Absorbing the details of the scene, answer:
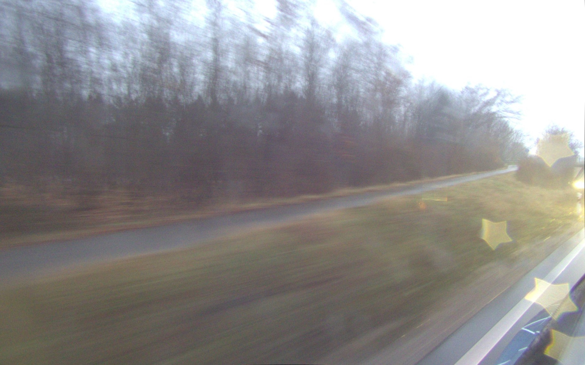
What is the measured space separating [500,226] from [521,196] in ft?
31.5

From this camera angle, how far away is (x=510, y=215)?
11061mm

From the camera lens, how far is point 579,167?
5512 centimetres

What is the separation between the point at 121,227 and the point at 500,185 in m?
19.5

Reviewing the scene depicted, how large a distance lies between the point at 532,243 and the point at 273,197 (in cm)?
670

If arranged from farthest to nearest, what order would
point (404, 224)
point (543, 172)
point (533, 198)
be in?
point (543, 172)
point (533, 198)
point (404, 224)

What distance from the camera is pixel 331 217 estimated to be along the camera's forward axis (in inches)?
237

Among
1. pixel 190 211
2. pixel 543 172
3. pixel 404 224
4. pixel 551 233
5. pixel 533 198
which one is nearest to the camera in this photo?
pixel 404 224

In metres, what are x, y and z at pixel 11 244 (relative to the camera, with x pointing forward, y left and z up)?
(4.30, 3.94, -0.90)

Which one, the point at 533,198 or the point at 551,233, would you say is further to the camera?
the point at 533,198

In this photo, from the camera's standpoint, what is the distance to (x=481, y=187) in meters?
15.3

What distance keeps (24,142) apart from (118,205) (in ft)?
42.8

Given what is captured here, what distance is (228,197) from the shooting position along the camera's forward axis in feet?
27.1

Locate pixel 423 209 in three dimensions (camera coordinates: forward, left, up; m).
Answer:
(8.80, -3.92, -0.85)

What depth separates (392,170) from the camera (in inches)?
659

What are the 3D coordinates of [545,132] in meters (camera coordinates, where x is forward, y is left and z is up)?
(38.66, -32.79, 5.77)

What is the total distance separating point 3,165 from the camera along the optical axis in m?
9.19

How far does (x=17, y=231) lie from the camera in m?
5.55

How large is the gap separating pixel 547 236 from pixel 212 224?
9.20m

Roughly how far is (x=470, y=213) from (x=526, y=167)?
63.1ft

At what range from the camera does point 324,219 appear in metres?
5.91

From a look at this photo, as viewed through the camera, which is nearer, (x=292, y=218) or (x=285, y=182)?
(x=292, y=218)

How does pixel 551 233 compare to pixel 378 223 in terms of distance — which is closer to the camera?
pixel 378 223
